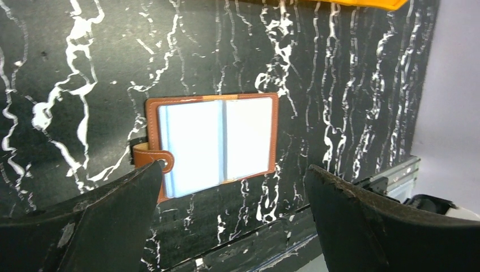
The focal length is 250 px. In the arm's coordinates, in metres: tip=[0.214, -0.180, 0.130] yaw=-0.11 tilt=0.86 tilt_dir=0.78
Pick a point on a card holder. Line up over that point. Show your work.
Card holder: at (214, 130)
Where the gripper would land: (166, 134)
Gap right in the image: about 0.053 m
Gap up in the image: about -0.002 m
Image right, in the arm's axes = (cos(yaw), sin(yaw)) = (cos(-0.11), sin(-0.11)) = (0.994, -0.110)
Image up, in the arm's axes = (-sin(yaw), cos(yaw)) = (0.110, 0.994)
Move = gap right * image right + gap up * image up = 0.053 * (0.994, -0.110) + (-0.002) * (0.110, 0.994) = (0.052, -0.008) m
New position = tip + move = (0.214, -0.180) + (0.052, -0.008) = (0.266, -0.188) m
Length of the move = sqrt(0.052^2 + (-0.008)^2) = 0.053 m
Lined up before moving (within 0.02 m)? 0.053 >= 0.02, so no
